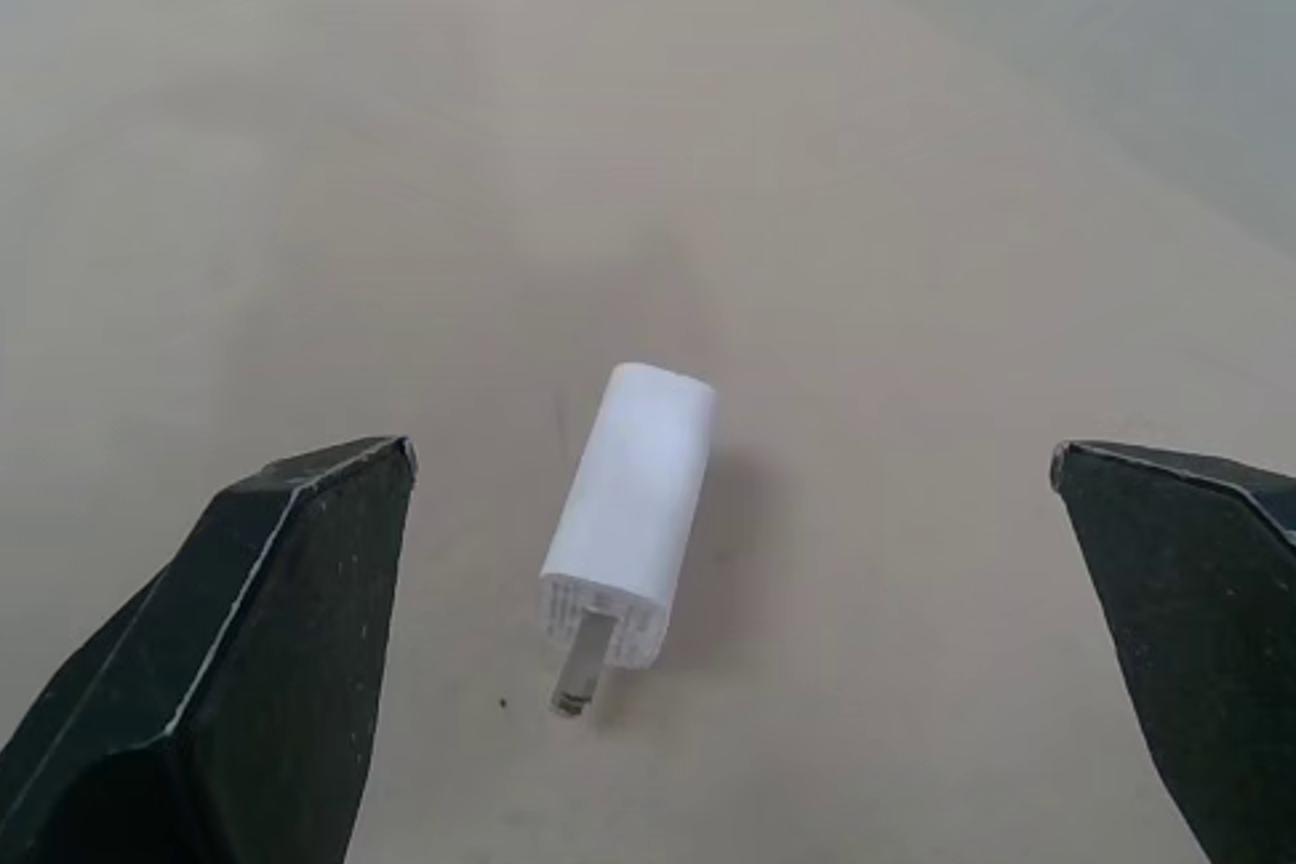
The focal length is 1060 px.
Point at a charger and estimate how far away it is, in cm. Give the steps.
Location: (636, 508)
Edges: (559, 527), (680, 556)
Size in pixels = √((680 - 559)² + (556 - 527)²) = 124 px
True size ≈ 1.9 cm
Distance = focal length · true size / size in pixels = 1060 · 1.9 / 124 = 16.2 cm
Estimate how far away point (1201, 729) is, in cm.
7.9
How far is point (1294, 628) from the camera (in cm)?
6.8
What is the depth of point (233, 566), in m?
0.068
